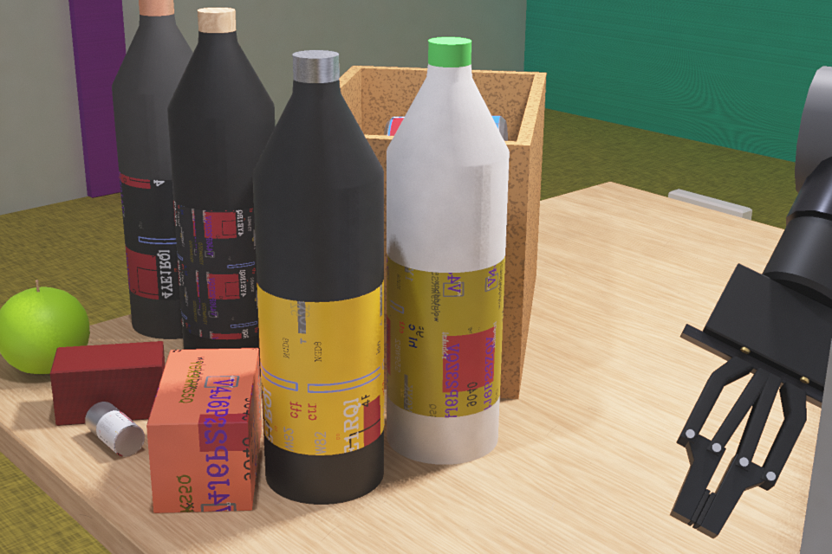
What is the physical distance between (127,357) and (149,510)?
163 mm

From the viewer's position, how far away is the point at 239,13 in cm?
427.6

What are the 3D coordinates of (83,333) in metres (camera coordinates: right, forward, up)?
(-0.288, 1.005, -0.049)

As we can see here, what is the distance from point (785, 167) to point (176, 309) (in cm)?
380.7

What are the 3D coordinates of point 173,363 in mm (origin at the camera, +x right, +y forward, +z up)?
(-183, 875, -65)

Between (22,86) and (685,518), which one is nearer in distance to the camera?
(685,518)

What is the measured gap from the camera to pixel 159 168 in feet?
3.38

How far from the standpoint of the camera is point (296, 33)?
4.48 m

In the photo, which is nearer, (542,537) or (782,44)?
(542,537)

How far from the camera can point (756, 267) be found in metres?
1.28

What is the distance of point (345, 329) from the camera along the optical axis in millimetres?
779

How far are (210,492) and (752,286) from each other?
1.304ft

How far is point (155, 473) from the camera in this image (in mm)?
798

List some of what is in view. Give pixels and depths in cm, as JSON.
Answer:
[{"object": "block", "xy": [106, 379], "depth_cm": 92.0}, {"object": "bottle", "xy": [217, 186], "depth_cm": 94.2}]

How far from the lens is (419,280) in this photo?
828mm

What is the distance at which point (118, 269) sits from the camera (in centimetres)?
336.8

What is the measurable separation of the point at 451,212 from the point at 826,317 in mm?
275

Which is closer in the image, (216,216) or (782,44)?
(216,216)
